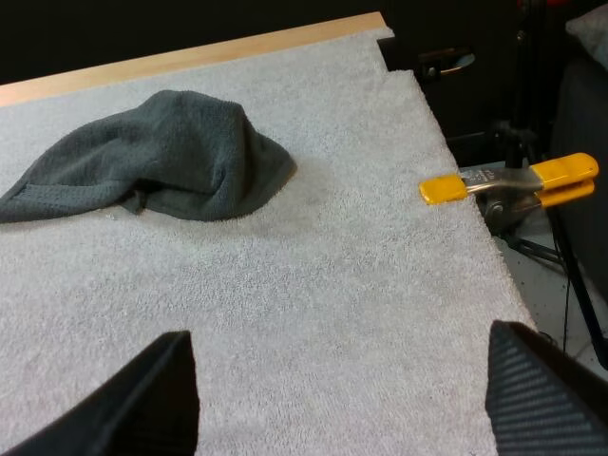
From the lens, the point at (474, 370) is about 34.5 cm away.
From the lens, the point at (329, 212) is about 45.2 cm away.
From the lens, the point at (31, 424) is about 34.7 cm away.
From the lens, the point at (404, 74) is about 55.2 cm away.
